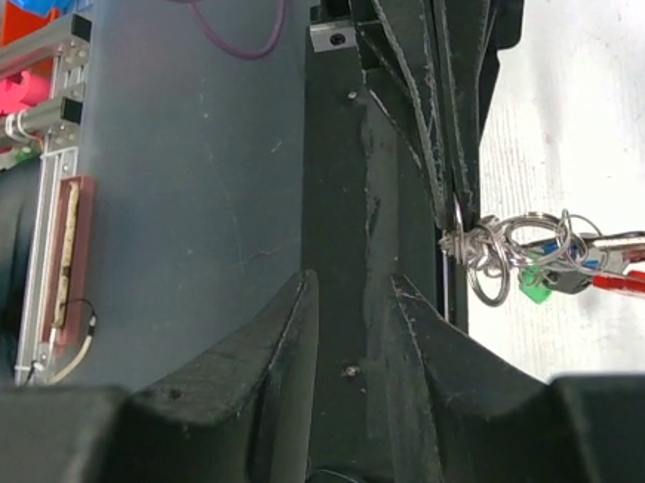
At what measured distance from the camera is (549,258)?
16.1cm

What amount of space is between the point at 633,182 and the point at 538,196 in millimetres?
64

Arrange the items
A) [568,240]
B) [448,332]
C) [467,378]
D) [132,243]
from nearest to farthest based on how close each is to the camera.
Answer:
[467,378] < [448,332] < [568,240] < [132,243]

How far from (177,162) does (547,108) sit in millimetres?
402

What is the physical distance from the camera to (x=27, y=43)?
2.786 ft

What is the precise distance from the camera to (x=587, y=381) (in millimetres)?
34

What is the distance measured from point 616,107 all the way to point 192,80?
451 millimetres

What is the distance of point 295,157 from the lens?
0.554 meters

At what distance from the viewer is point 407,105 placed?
0.198 meters

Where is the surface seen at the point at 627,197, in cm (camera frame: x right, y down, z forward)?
(20.7, -2.9, 38.1)

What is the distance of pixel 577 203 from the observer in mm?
399

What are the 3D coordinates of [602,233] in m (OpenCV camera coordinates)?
(0.193, -0.005, 0.390)

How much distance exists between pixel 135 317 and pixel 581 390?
662mm

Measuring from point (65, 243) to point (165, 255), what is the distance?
0.133m

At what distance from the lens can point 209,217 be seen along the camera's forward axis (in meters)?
0.610

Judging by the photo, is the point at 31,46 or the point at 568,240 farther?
the point at 31,46

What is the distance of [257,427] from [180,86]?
2.161ft

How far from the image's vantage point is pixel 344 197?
20.25 inches

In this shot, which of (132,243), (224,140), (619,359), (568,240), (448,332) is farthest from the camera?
(132,243)

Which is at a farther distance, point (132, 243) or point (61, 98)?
point (61, 98)

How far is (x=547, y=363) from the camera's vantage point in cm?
39.7

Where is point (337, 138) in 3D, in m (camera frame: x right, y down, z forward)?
(0.014, -0.094, 0.528)

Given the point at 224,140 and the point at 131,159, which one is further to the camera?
the point at 131,159
